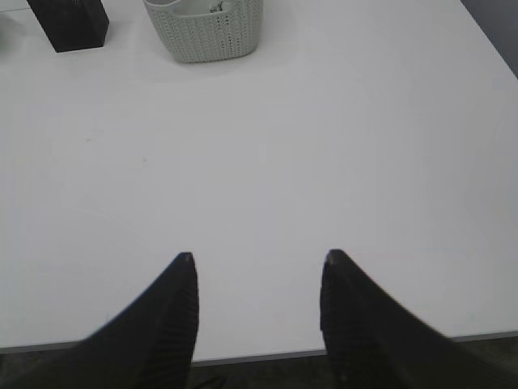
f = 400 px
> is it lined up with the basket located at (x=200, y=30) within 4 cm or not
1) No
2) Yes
1
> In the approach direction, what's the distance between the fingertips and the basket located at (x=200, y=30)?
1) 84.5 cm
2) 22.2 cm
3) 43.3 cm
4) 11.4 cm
3
